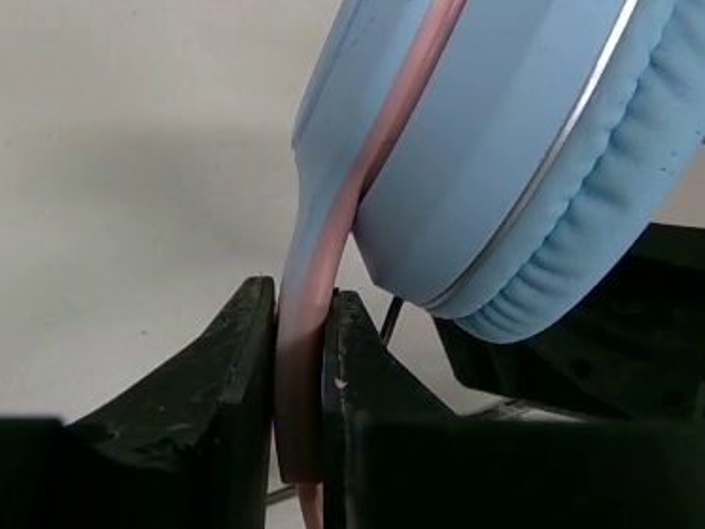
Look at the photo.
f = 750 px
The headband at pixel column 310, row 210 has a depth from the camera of 5 in.
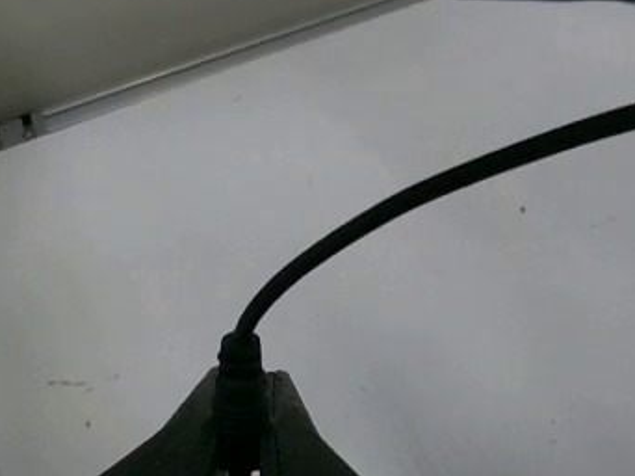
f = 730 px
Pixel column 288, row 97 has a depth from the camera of 22 in.
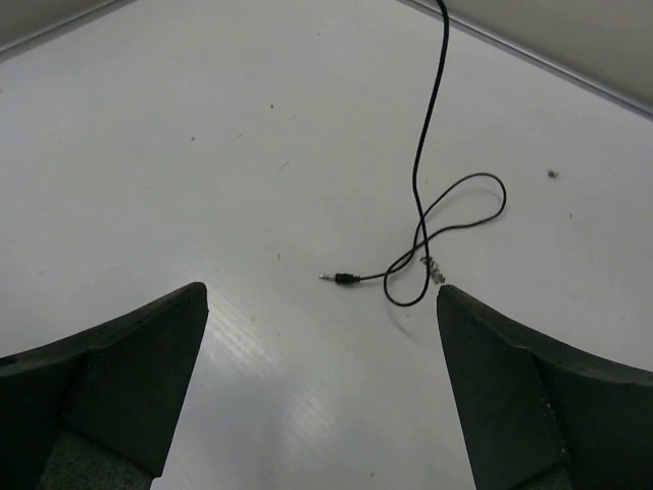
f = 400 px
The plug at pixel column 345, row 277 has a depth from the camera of 13 in.
